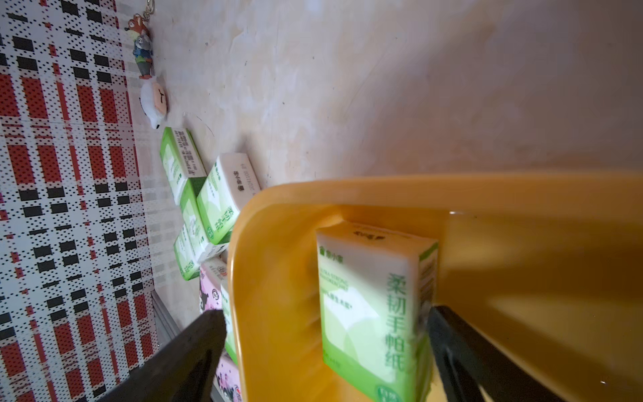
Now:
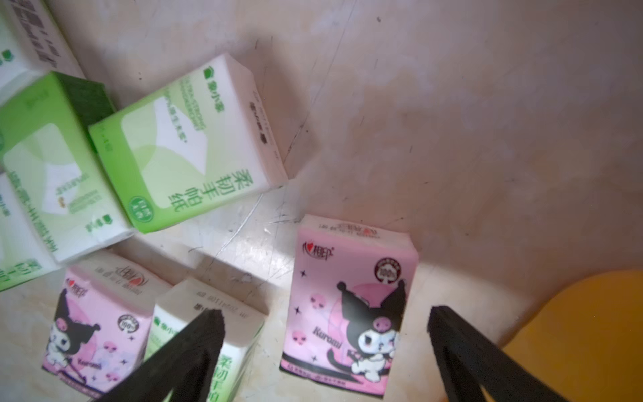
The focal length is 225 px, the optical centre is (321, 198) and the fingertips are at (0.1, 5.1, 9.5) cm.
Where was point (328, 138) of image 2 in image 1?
[278, 177]
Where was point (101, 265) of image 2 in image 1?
[212, 264]
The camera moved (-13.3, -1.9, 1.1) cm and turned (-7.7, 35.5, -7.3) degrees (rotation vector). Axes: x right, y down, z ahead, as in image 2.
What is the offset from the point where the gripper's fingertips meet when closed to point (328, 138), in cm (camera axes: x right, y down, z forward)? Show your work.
Match in image 1: (278, 177)
Lens distortion: small
With the camera's turn undone = (278, 177) rotated by (7.7, -35.5, 7.3) degrees = (89, 109)
Shift in x = 89 - 328 = -239 px
Pixels from centre = 89 - 321 = -232 px
Depth = (focal length * move right - pixels from centre * move ahead) / shift = (225 * (-13.3) - (-232) * 1.1) / (-239) = (-2992.5 - (-255.2)) / (-239) = -2737.3 / (-239) = 11.5 cm
Right of the camera ≈ 0.4 cm
Down from the camera ≈ -2.9 cm
Offset = (right, down, depth) - fingertips = (0.4, -2.9, 11.5) - (0.1, 5.1, 9.5) = (0.3, -8.0, 2.0) cm
Would closing now pinch that exact spot? no
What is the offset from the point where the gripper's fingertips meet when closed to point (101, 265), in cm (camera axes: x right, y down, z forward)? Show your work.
Match in image 1: (212, 264)
Lens distortion: small
With the camera's turn undone = (212, 264) rotated by (7.7, -35.5, 7.3) degrees = (-92, 234)
Shift in x = -92 - 101 = -193 px
Pixels from centre = -92 - 321 = -413 px
Depth = (focal length * move right - pixels from centre * move ahead) / shift = (225 * (-13.3) - (-413) * 1.1) / (-193) = (-2992.5 - (-454.3)) / (-193) = -2538.2 / (-193) = 13.2 cm
Right of the camera ≈ -12.9 cm
Down from the camera ≈ 3.7 cm
Offset = (right, down, depth) - fingertips = (-12.9, 3.7, 13.2) - (0.1, 5.1, 9.5) = (-13.0, -1.4, 3.7) cm
Would closing now pinch that exact spot? no
